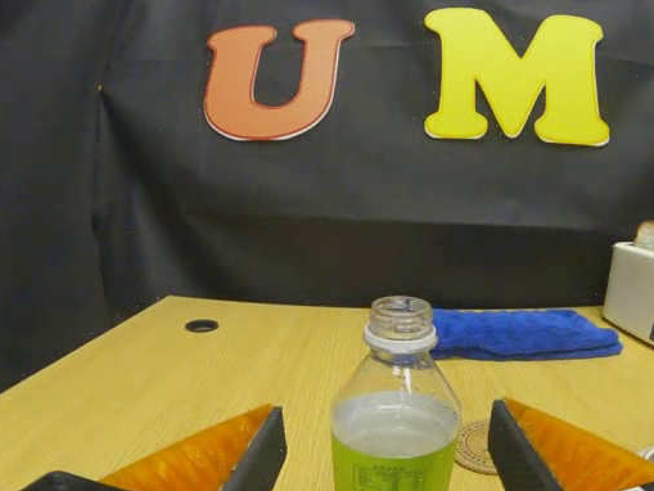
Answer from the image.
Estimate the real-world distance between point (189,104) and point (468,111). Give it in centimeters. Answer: 51.7 centimeters
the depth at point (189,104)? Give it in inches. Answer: 28.5 inches
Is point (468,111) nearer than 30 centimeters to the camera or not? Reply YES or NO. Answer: NO
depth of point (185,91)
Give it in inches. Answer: 28.5 inches
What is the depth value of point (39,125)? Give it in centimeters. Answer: 61.1 centimeters
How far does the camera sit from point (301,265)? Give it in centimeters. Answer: 72.3 centimeters
